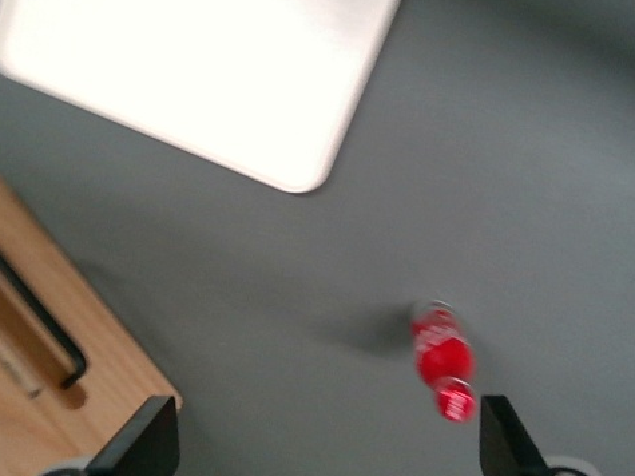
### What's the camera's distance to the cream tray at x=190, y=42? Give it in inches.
21.5 in

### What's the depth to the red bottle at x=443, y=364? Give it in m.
0.441 m

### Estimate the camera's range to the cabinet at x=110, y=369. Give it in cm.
55.7 cm

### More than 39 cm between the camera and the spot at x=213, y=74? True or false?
true

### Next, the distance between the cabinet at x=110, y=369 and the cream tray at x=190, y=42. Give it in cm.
35.4 cm

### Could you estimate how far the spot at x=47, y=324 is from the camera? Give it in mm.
486 mm

